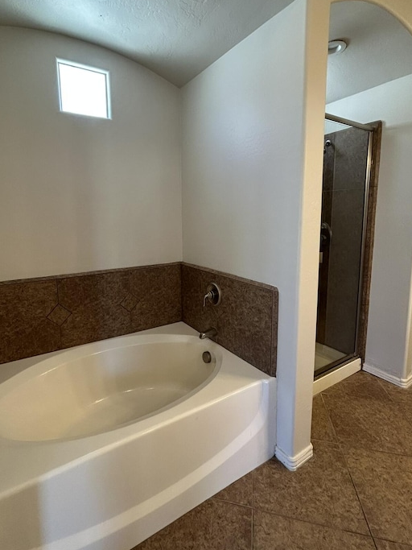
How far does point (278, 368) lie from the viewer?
4.73 ft

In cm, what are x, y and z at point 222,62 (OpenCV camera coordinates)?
(10, -125, 147)

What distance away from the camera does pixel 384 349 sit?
2174 mm

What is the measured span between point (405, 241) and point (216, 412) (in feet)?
5.60

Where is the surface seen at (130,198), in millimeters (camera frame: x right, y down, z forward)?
(-531, -543, 1803)

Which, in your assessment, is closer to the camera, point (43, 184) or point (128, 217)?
point (43, 184)

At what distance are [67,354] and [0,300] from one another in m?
0.49

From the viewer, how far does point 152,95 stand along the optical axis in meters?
1.76

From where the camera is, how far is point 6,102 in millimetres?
1301

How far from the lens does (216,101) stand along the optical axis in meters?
1.55

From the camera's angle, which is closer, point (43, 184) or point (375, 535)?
point (375, 535)

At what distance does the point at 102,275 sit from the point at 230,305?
863mm

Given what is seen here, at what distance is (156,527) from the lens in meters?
1.14

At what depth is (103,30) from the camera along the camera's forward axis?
1315 millimetres

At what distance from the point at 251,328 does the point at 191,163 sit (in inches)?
46.6

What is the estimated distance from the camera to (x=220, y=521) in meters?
1.20

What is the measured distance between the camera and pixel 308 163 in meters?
1.15

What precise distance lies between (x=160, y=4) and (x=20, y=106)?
91 cm

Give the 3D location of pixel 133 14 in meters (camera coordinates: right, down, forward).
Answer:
(-0.36, -1.29, 1.19)

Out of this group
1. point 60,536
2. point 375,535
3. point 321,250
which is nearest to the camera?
point 60,536

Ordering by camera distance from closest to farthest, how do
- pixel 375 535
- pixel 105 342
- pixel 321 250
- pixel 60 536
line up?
pixel 60 536 → pixel 375 535 → pixel 105 342 → pixel 321 250

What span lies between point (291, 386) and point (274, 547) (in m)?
0.57

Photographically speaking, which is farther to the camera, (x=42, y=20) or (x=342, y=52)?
(x=342, y=52)
